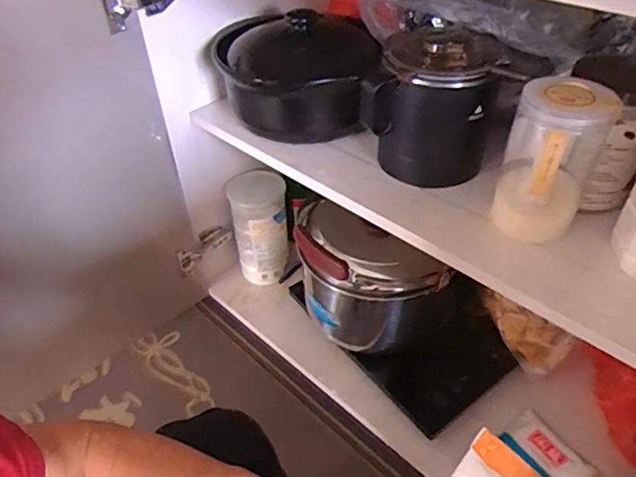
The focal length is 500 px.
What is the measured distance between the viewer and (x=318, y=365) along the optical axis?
2.703 feet

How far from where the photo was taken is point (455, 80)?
0.528m

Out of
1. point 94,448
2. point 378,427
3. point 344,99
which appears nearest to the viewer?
point 94,448

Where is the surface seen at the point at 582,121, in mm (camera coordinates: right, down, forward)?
(236, -105, 443)

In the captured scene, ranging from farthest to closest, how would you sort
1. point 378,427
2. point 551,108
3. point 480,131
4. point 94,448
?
point 378,427 → point 480,131 → point 551,108 → point 94,448

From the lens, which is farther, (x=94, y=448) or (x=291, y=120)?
(x=291, y=120)

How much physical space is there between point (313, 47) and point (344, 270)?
0.304 meters

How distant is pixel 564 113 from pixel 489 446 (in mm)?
313

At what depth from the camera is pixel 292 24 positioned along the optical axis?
66.3 centimetres

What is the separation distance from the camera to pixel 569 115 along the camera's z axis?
1.468 feet

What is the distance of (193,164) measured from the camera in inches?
33.23

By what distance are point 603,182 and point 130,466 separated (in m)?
0.512

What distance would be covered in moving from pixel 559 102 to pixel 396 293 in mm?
317

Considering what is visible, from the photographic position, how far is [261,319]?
907 millimetres

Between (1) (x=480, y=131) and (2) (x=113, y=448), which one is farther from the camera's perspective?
(1) (x=480, y=131)

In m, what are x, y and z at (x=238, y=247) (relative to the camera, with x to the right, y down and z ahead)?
(-0.148, 0.016, 0.918)

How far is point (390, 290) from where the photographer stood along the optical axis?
672 mm

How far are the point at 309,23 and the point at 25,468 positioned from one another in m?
0.589

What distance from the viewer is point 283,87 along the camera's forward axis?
603 mm

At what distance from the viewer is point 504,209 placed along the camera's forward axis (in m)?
0.538

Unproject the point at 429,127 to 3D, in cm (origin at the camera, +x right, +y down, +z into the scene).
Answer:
(12.6, -12.6, 56.0)

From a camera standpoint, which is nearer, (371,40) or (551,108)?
(551,108)
